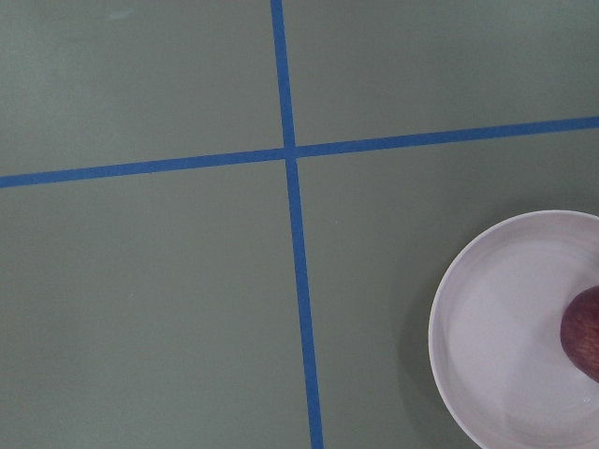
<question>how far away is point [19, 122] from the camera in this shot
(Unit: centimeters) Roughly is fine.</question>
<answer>Approximately 39 cm.</answer>
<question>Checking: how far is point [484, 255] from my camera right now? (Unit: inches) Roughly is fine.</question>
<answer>Looks like 14 in.</answer>
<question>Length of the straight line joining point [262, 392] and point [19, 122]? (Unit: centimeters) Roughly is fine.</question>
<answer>Close to 32 cm.</answer>
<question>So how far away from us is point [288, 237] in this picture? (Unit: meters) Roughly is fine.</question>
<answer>Looks like 0.37 m.</answer>
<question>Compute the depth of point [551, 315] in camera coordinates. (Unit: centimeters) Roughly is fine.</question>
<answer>The camera is 35 cm from point [551, 315].</answer>
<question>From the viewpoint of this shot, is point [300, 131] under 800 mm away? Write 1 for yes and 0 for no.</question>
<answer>1</answer>
